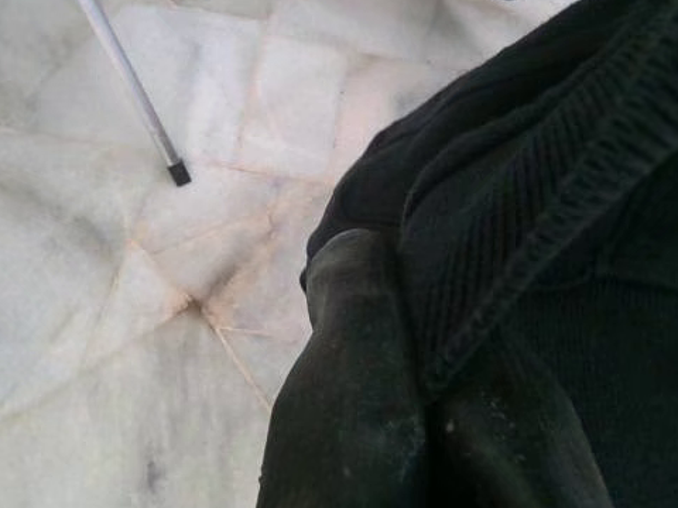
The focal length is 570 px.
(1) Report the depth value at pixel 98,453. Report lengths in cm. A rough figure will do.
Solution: 70 cm
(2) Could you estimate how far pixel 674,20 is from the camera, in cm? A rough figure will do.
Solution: 7 cm
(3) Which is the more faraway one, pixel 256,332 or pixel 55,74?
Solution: pixel 55,74
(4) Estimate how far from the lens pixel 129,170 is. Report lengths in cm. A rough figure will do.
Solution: 83 cm
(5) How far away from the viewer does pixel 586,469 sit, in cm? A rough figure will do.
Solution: 6 cm
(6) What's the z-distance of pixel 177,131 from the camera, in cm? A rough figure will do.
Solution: 85 cm
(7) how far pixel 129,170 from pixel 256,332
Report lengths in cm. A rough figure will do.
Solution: 31 cm
